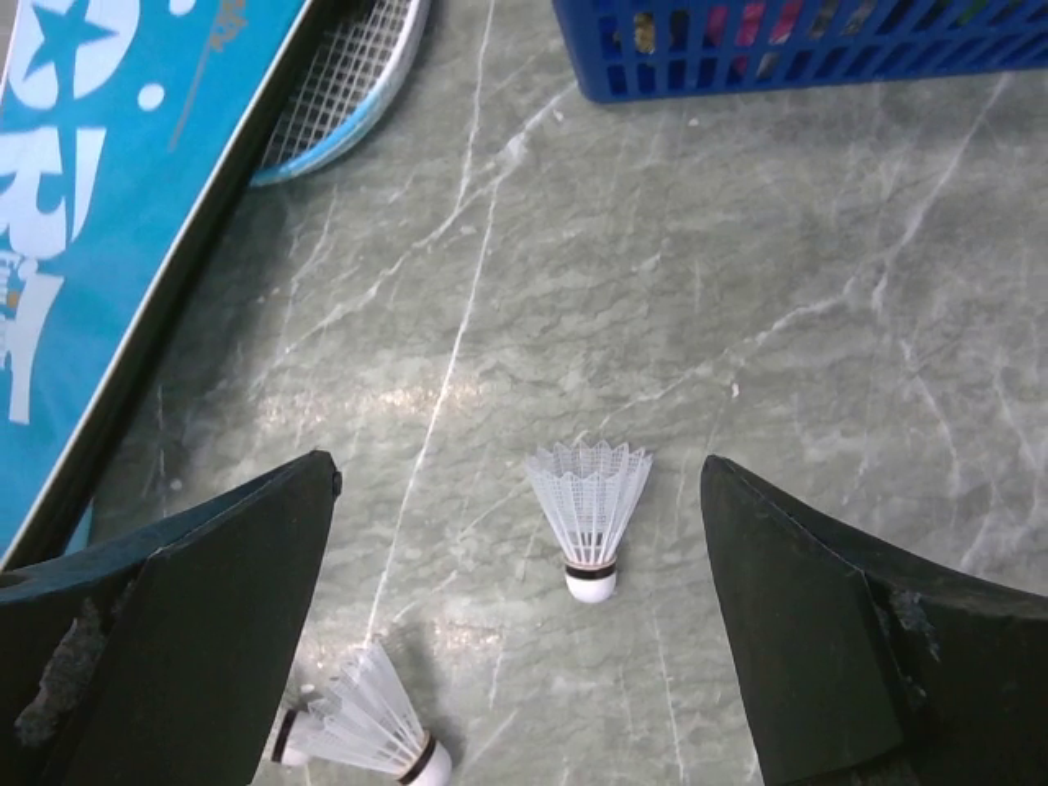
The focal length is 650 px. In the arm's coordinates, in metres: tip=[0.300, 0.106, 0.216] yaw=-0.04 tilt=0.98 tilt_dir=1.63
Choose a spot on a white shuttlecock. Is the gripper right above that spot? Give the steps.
White shuttlecock: at (587, 487)
Going straight down, the gripper lands at: (586, 458)
Error right in the image ≈ 0.001 m
Error up in the image ≈ -0.014 m
Image right, in the arm's axes = (cos(yaw), sin(yaw)) = (cos(-0.04), sin(-0.04)) = (0.999, -0.040)
Image up, in the arm's axes = (-sin(yaw), cos(yaw)) = (0.040, 0.999)
Move = error right * image right + error up * image up = 0.001 * (0.999, -0.040) + (-0.014) * (0.040, 0.999) = (0.000, -0.014) m
Target = tip + move = (0.300, 0.106) + (0.000, -0.014) = (0.300, 0.092) m
Distance to move = sqrt(0.000^2 + (-0.014)^2) = 0.014 m
Lined up (within 0.02 m)? 0.014 < 0.02, so yes
